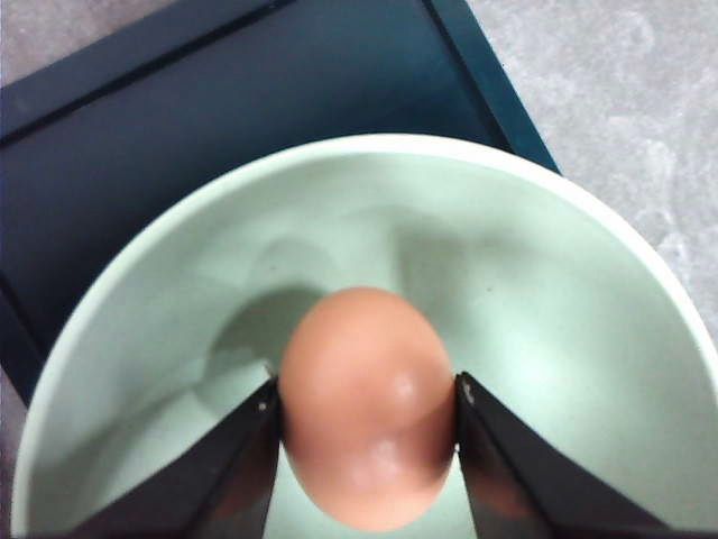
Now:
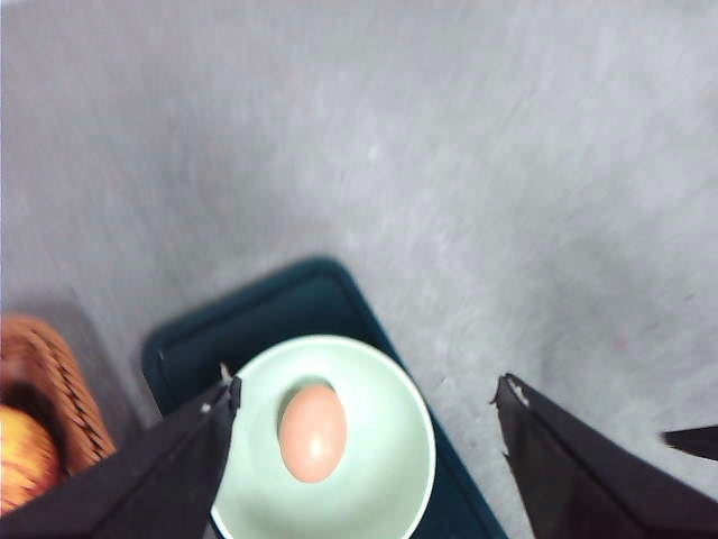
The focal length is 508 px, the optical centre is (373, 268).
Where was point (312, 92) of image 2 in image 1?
out of view
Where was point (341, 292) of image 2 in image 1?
[423, 17]
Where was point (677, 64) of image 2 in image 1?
out of view
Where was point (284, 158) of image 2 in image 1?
out of view
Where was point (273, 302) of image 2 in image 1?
[243, 43]
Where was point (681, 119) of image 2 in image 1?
out of view
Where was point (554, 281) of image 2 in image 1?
out of view
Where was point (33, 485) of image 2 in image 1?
out of view
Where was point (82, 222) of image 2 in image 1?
out of view
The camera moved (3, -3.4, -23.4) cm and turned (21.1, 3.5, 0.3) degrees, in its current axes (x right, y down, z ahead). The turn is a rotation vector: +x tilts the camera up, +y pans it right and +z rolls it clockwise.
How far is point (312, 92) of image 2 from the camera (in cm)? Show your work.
Same point in image 1: out of view, so can't triangulate
Estimated depth ≈ 48.5 cm
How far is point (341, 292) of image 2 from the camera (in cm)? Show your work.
Same point in image 1: (423, 17)
Lens distortion: small
With the camera's turn undone = (423, 17) rotated by (-21.1, -3.5, -0.3) degrees = (387, 222)
Disparity in y = 222 - 292 = -70 px
Pixels from centre = 222 - 268 = -46 px
Depth = (focal length * move down - pixels from centre * move ahead) / disparity = (508 * (-3.4) - (-46) * (-23.4)) / (-70) = (-1727.2 - 1076.4) / (-70) = -2803.6 / (-70) = 40.1 cm
